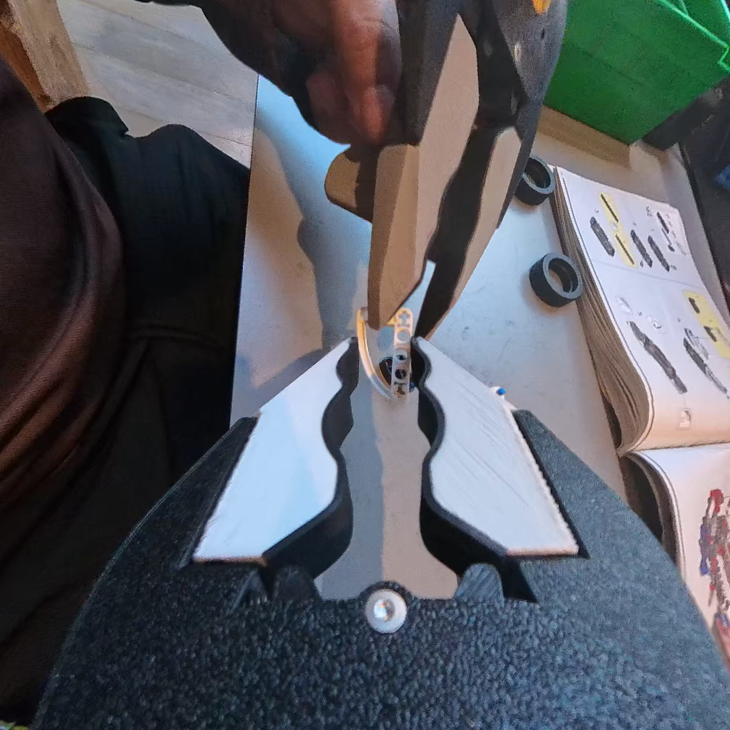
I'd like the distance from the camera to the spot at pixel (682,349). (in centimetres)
28.2 cm
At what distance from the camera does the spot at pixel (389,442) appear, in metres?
0.202 m
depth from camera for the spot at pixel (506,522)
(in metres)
0.066 m
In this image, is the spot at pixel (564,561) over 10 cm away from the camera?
no
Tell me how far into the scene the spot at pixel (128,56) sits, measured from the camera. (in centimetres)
105.2 cm
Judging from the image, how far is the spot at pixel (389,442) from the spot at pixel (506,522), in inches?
5.4 in
